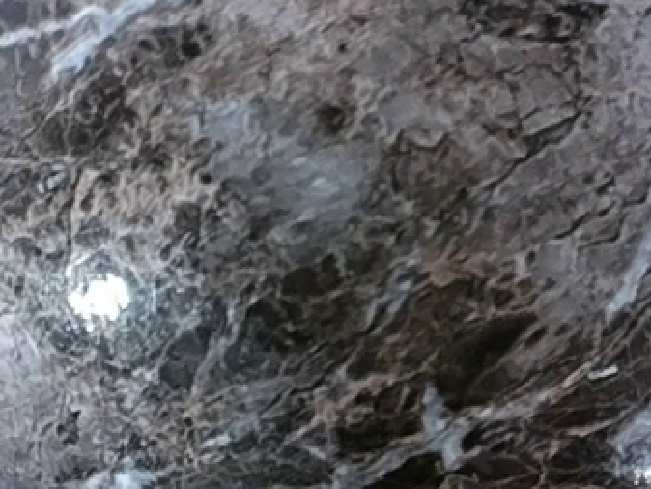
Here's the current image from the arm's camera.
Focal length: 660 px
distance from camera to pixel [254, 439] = 97 millimeters
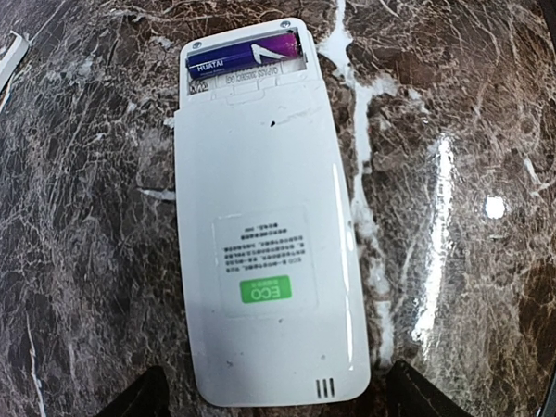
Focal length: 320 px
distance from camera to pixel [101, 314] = 115 millimeters
